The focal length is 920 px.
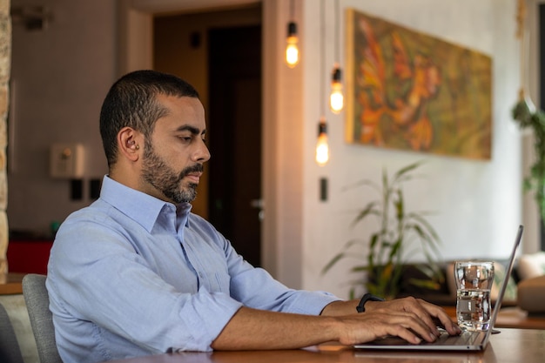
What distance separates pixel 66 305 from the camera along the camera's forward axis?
5.95ft

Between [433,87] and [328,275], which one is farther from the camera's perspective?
[433,87]

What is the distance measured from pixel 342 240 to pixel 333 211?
221 millimetres

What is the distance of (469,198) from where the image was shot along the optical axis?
7461mm

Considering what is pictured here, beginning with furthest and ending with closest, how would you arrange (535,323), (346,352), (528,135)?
1. (528,135)
2. (535,323)
3. (346,352)

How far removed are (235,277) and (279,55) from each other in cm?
337

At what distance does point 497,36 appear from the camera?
8164 mm

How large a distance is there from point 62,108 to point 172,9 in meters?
1.04

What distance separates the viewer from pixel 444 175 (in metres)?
7.02

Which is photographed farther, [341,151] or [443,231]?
[443,231]

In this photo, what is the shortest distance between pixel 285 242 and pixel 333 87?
95 centimetres

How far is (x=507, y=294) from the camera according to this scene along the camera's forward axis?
666 cm

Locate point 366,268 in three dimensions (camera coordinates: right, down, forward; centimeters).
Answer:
(59, 54, 578)

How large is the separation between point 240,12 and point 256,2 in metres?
2.20

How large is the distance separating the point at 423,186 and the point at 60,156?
2.58 metres

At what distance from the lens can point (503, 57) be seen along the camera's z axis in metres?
8.28

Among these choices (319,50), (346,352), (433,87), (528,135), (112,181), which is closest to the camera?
(346,352)

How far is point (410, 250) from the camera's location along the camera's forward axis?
649 centimetres

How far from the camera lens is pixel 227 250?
2248mm

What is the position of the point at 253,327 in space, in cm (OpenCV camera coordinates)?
(-3, 26, 164)

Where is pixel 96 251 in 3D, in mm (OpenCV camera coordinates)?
(-328, 130, 1722)

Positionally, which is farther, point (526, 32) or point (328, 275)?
point (526, 32)

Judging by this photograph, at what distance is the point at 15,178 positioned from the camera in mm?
6281
